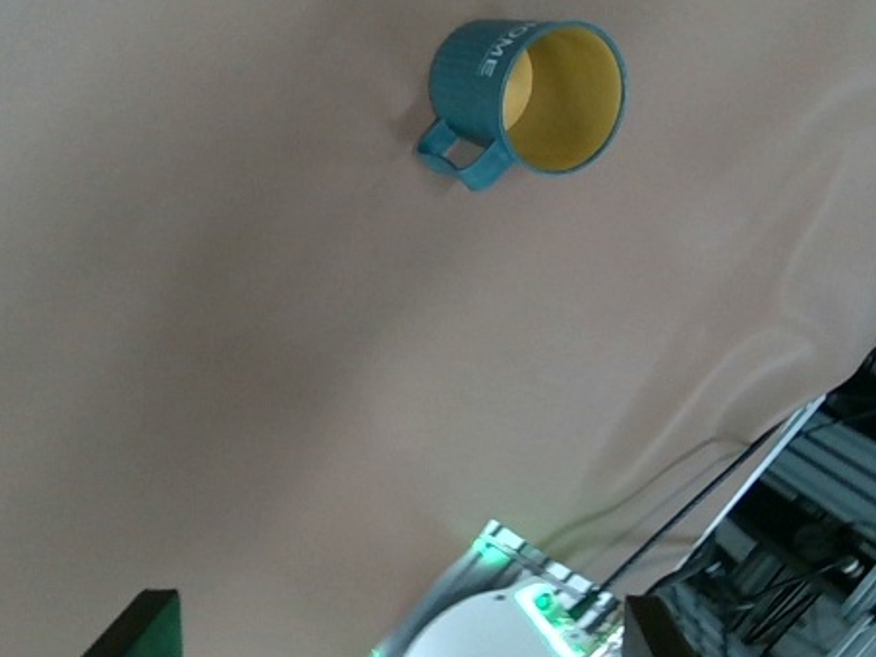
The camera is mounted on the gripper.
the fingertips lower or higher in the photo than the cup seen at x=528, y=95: lower
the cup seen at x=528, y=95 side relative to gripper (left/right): right
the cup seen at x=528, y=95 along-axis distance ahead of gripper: 32.0 centimetres
